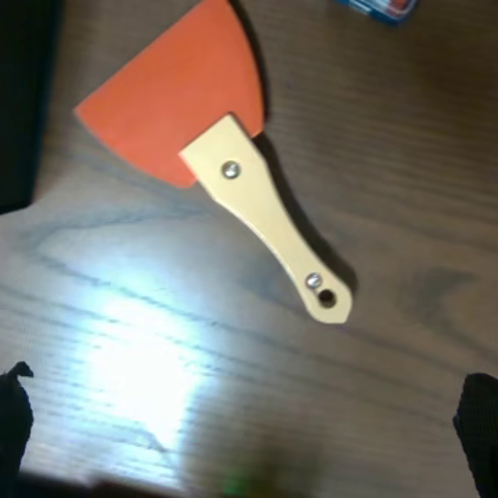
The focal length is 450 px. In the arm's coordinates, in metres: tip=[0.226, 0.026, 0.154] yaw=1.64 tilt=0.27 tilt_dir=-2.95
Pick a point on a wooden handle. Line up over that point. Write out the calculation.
Wooden handle: pixel (223, 158)
Spot straight below the gripper: (251, 261)
Gap right in the picture ≈ -0.015 m
Gap up in the picture ≈ 0.058 m
Picture right, in the arm's axes = (cos(yaw), sin(yaw)) = (cos(1.64), sin(1.64)) = (-0.069, 0.998)
Picture up, in the arm's axes = (-sin(yaw), cos(yaw)) = (-0.998, -0.069)
Move = gap right × picture right + gap up × picture up = -0.015 × (-0.069, 0.998) + 0.058 × (-0.998, -0.069) = (-0.057, -0.019) m
Goal = tip + move = (0.226, 0.026) + (-0.057, -0.019) = (0.169, 0.007) m
Length of the move = √((-0.057)² + (-0.019)²) = 0.060 m
Lined up to begin with (within 0.02 m)? 0.060 ≥ 0.02, so no
